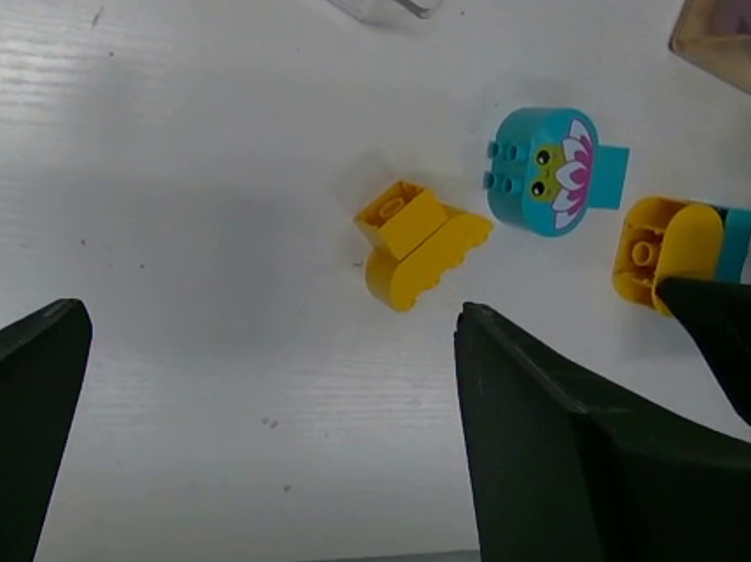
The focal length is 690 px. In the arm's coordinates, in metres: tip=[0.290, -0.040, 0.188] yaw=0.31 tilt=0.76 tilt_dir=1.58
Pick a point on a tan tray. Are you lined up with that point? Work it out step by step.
Tan tray: at (748, 11)
Where the gripper would land if lowered straight down: (168, 215)
Offset right in the picture ≈ 0.281 m
Offset up in the picture ≈ 0.100 m
Picture right, in the arm's axes = (cos(yaw), sin(yaw)) = (cos(0.31), sin(0.31)) = (0.952, 0.305)
Picture up, in the arm's axes = (-sin(yaw), cos(yaw)) = (-0.305, 0.952)
Move = offset right * picture right + offset up * picture up = 0.281 * (0.952, 0.305) + 0.100 * (-0.305, 0.952) = (0.237, 0.181) m
Goal = tip + move = (0.290, -0.040) + (0.237, 0.181) = (0.527, 0.141) m
Length of the move = sqrt(0.237^2 + 0.181^2) = 0.298 m
Lined up (within 0.02 m)? 0.298 >= 0.02, so no
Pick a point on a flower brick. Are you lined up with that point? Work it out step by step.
Flower brick: at (547, 166)
Where the gripper would land if lowered straight down: (168, 215)
Offset right in the picture ≈ 0.178 m
Offset up in the picture ≈ 0.024 m
Picture right, in the arm's axes = (cos(yaw), sin(yaw)) = (cos(0.31), sin(0.31)) = (0.952, 0.305)
Picture up, in the arm's axes = (-sin(yaw), cos(yaw)) = (-0.305, 0.952)
Move = offset right * picture right + offset up * picture up = 0.178 * (0.952, 0.305) + 0.024 * (-0.305, 0.952) = (0.162, 0.077) m
Goal = tip + move = (0.290, -0.040) + (0.162, 0.077) = (0.452, 0.037) m
Length of the move = sqrt(0.162^2 + 0.077^2) = 0.179 m
Lined up (within 0.02 m)? 0.179 >= 0.02, so no
